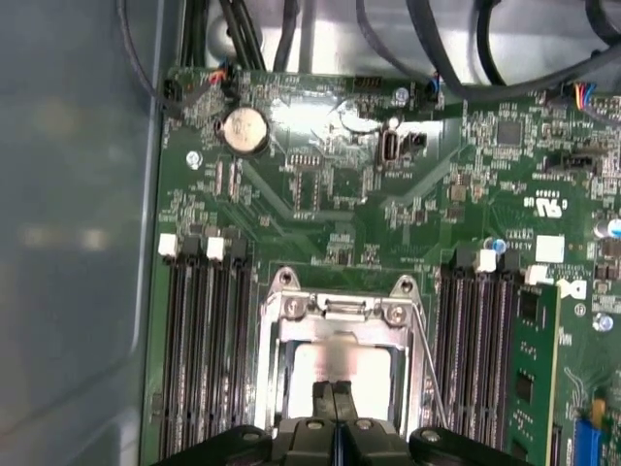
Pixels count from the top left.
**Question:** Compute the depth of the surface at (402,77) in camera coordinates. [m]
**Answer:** 0.182 m.

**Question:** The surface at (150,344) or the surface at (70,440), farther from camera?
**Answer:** The surface at (150,344).

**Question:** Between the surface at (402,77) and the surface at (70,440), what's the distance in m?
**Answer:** 0.200 m.

